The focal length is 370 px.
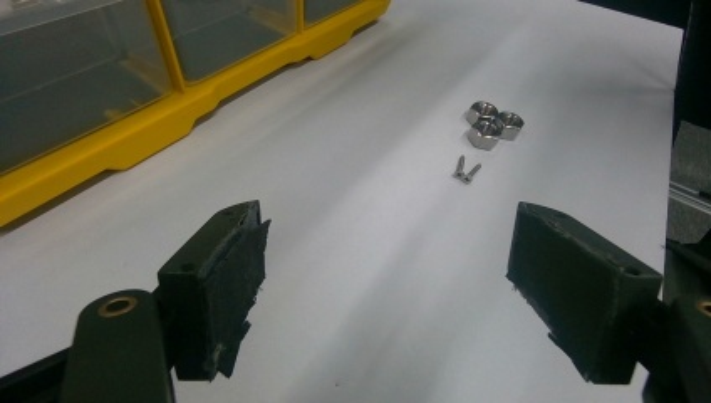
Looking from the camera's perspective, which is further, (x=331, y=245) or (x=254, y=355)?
(x=331, y=245)

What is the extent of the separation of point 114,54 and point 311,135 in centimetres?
12.8

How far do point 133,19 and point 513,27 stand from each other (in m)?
0.395

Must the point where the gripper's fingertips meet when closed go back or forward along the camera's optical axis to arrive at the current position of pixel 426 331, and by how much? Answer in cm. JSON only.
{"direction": "forward", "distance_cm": 6.9}

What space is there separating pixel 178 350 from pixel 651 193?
12.40 inches

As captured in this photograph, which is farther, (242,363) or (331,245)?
(331,245)

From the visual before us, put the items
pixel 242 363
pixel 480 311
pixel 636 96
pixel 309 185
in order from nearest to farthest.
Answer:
pixel 242 363 < pixel 480 311 < pixel 309 185 < pixel 636 96

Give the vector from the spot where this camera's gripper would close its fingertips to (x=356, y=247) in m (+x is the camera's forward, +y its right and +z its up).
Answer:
(0.099, -0.009, -0.019)

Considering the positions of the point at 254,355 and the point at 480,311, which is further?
the point at 480,311

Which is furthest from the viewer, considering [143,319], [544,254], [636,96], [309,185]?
[636,96]

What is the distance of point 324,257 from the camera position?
206 millimetres

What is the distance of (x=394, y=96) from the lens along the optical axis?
31.4cm

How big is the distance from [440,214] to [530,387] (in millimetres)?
106

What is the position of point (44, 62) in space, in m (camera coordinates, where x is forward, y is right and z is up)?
(0.180, -0.155, 0.069)

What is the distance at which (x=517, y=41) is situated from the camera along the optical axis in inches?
15.80

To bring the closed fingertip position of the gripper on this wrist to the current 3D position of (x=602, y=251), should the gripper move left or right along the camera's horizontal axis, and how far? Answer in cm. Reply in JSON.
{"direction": "right", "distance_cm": 4.2}

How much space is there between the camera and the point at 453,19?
0.425 m

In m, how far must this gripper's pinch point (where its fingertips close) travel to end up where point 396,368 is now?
0.091

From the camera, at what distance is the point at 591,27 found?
44.0 centimetres

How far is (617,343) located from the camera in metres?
0.071

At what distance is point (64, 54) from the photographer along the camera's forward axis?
0.185 meters

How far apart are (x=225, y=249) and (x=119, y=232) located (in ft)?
0.562

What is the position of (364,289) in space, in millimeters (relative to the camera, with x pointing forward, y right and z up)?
(195, 5, -47)

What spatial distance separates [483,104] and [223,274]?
0.273 meters

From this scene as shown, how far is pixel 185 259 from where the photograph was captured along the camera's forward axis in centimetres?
6.8

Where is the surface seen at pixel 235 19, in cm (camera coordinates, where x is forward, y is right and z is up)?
(25.9, -8.6, 13.0)

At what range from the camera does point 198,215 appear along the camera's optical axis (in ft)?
0.716
